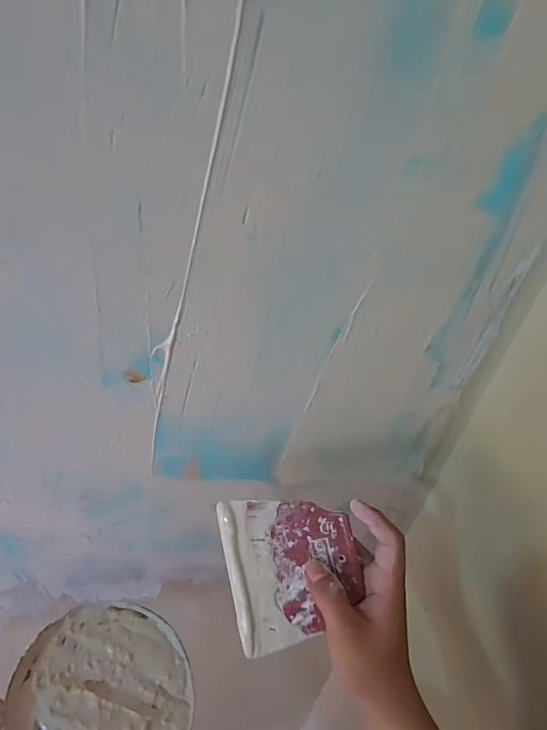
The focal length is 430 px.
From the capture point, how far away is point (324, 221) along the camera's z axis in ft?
0.937

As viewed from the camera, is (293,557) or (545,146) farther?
(293,557)

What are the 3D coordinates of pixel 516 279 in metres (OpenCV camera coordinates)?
(0.176, -0.058, 0.357)

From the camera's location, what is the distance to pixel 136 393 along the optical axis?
0.313 meters

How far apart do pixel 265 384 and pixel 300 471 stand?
0.121m

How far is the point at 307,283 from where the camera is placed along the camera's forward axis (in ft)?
1.000

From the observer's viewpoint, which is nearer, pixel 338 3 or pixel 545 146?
pixel 338 3

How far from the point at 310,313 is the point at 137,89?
0.546 feet

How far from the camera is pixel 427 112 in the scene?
0.878ft

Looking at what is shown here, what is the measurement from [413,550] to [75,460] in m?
0.422

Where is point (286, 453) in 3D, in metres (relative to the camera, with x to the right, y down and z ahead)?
(0.009, 0.087, 0.399)

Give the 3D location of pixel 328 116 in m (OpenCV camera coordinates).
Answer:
(0.026, -0.128, 0.253)

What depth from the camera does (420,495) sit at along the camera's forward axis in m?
0.517

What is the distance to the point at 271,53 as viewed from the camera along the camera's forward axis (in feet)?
0.753

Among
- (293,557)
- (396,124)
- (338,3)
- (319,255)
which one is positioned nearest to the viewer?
(338,3)

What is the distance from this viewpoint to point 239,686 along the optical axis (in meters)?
1.160

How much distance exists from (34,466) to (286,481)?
23.3cm

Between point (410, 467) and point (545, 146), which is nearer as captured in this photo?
point (545, 146)

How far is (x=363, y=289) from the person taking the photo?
32.3cm

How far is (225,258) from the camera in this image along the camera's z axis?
27.8cm

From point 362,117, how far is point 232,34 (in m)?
0.079

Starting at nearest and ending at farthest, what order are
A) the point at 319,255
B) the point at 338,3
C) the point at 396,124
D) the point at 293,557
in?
the point at 338,3 < the point at 396,124 < the point at 319,255 < the point at 293,557

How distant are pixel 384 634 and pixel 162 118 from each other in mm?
355
